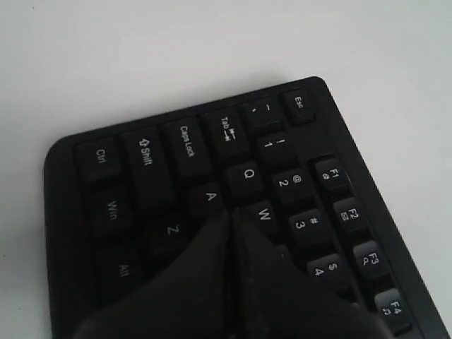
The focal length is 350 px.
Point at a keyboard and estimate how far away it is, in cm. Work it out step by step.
Pixel: (132, 188)
Edge pixels: (45, 207), (385, 207)
Span in pixels = 385 - 45 = 340 px
True span ≈ 14.5 cm
Depth = focal length · true span / span in pixels = 350 · 14.5 / 340 = 14.9 cm
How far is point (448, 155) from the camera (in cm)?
18.9
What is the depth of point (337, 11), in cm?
21.9
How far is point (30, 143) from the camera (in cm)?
16.8
